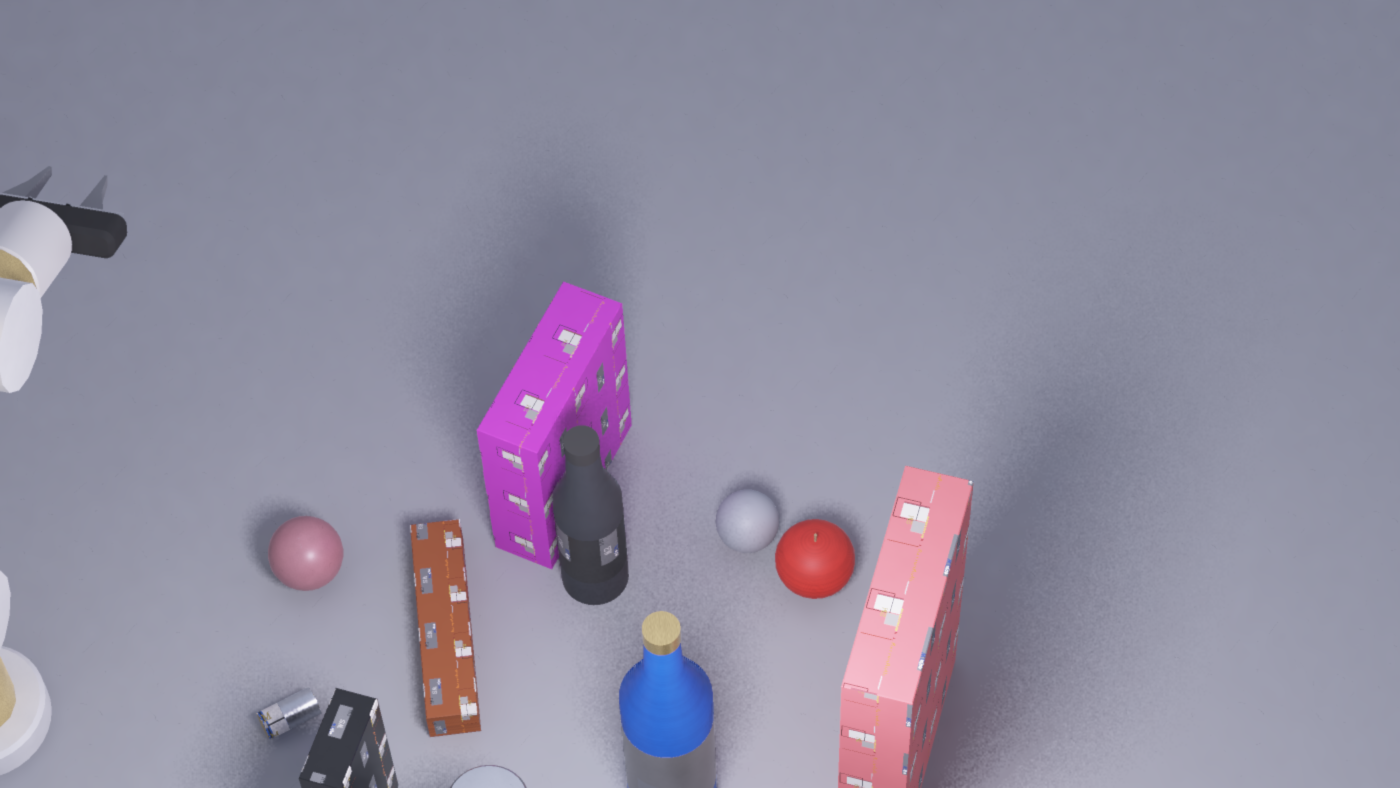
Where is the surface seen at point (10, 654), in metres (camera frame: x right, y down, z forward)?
(-0.601, 0.227, 2.688)

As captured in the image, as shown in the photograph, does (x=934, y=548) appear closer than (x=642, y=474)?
Yes

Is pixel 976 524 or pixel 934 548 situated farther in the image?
pixel 976 524

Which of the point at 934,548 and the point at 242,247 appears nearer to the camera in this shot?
the point at 934,548

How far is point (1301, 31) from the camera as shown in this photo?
120.89 inches

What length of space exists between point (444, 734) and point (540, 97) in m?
0.700

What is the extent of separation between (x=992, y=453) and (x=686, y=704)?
0.497 m

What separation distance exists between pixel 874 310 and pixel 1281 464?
0.404 meters

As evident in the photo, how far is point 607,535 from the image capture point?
264.6 centimetres

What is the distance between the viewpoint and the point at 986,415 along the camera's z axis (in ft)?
9.311

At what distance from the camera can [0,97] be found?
3.063 metres

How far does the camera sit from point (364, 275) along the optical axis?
2938 mm

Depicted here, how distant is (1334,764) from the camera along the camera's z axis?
264.2 centimetres

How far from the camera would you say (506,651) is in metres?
2.718

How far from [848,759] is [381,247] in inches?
30.95

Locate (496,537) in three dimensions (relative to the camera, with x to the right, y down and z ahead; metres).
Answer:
(-0.182, 0.128, 2.757)

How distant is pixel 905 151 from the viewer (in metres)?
3.002
